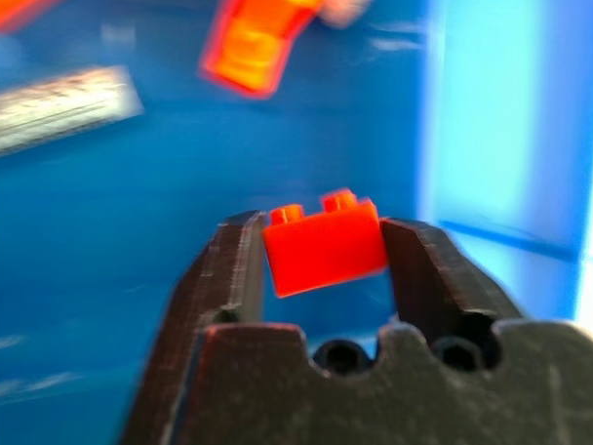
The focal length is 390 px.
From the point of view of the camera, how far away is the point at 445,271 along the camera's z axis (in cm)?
7.4

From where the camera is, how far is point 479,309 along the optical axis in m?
0.067

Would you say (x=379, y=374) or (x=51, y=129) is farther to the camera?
(x=51, y=129)

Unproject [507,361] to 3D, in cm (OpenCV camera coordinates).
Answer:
(3.2, 2.1, 5.7)

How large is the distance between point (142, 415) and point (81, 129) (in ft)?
0.316

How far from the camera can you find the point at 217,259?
0.257ft

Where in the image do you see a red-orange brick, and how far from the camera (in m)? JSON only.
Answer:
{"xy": [325, 250], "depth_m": 0.109}

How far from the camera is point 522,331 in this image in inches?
2.45

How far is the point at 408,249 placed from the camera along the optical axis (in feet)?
0.306

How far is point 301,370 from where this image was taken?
0.056 metres

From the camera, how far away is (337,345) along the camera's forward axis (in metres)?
0.063

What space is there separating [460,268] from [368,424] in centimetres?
3.8

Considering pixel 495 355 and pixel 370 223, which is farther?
pixel 370 223

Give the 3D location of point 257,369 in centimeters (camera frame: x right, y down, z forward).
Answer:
(-0.6, 2.1, 5.7)

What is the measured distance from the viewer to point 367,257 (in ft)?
0.357

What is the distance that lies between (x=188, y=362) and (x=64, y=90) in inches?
3.73

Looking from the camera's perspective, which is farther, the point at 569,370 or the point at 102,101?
the point at 102,101

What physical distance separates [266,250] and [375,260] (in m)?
0.031
